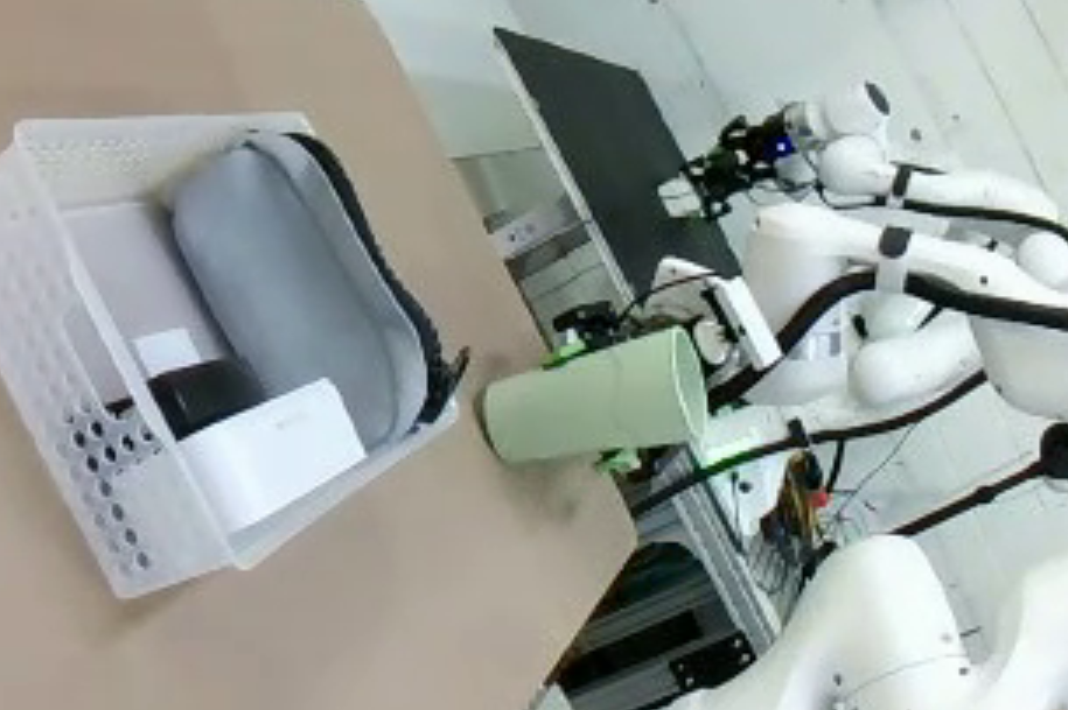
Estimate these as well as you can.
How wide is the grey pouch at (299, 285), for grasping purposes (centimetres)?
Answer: Roughly 9.7 centimetres.
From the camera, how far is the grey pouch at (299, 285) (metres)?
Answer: Roughly 0.701 metres.
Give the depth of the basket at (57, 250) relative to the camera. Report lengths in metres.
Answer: Roughly 0.514 metres.
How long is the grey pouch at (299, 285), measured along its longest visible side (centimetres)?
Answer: Roughly 18.2 centimetres.
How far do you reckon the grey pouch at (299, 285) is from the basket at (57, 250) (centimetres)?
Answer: Roughly 20.5 centimetres.
